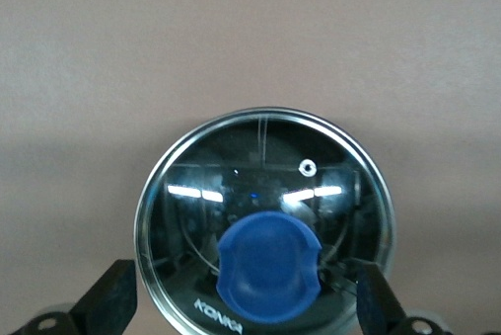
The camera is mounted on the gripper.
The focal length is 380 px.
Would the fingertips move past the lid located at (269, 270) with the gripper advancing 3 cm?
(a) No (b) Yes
a

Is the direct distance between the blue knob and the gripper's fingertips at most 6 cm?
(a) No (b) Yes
b

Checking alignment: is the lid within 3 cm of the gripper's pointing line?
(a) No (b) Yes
b

